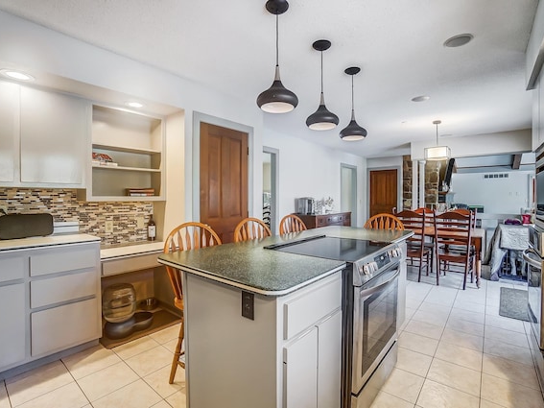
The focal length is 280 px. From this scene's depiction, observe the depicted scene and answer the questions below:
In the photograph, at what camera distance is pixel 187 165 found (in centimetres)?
294

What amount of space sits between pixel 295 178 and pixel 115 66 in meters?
3.72

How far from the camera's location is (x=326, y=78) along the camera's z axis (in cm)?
288

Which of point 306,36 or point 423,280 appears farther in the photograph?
point 423,280

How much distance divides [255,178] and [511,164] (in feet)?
23.9

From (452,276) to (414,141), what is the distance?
282cm

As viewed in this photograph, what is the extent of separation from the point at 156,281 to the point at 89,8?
2.59 meters

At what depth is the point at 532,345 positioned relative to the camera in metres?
2.34

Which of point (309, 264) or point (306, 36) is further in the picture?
point (306, 36)

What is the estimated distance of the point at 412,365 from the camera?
2.16 meters

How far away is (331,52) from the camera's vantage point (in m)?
2.37

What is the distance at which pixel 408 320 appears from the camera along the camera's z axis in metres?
2.95

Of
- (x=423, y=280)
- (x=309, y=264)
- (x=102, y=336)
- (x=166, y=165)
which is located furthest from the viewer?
(x=423, y=280)

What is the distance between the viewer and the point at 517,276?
4258mm

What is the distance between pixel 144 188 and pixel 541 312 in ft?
11.8

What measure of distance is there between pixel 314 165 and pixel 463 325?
161 inches

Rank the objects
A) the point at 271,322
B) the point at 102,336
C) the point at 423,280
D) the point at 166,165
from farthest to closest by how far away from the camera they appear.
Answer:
the point at 423,280, the point at 166,165, the point at 102,336, the point at 271,322

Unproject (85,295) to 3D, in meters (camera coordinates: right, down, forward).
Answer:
(-1.52, 0.74, 2.36)

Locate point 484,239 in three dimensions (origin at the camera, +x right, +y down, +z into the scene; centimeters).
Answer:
(339, 57, 449)

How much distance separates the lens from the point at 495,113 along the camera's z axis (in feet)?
13.1

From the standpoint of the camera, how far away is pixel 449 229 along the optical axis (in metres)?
4.10

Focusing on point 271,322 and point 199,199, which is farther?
point 199,199

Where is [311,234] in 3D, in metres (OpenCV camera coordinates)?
(0.36, 0.28, 2.58)
